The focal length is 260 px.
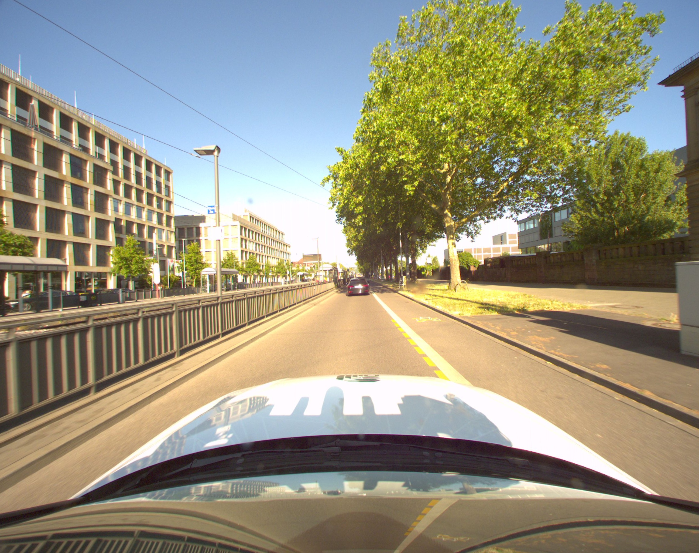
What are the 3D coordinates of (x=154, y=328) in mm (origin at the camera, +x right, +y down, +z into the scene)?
(-3187, 846, 4163)

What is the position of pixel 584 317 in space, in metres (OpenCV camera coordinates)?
(6.53, 1.19, 7.41)

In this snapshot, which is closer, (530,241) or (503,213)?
(503,213)

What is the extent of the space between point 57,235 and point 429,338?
149 ft

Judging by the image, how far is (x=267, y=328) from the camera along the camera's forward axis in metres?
7.56

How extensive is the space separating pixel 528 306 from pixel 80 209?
50.2 meters

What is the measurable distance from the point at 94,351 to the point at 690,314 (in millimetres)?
8439

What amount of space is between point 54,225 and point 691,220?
5490cm

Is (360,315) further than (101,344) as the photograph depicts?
Yes

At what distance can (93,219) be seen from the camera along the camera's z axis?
35.8 metres

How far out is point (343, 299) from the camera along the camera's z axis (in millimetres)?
18785

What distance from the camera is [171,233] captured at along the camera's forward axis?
65.7m

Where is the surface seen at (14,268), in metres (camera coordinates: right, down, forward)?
(-16.20, -0.30, 12.46)

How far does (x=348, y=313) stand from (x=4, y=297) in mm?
17682

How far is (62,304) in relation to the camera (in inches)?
578

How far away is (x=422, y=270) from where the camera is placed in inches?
2493

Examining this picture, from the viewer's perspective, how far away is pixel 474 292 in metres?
16.7

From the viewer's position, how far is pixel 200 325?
5.30 m

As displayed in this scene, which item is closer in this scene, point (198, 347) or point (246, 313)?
point (198, 347)

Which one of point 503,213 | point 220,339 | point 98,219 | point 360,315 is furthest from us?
point 98,219

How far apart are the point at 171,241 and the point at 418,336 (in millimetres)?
76504

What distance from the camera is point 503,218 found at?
2307 centimetres

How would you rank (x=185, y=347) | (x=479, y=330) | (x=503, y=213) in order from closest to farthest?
(x=185, y=347)
(x=479, y=330)
(x=503, y=213)
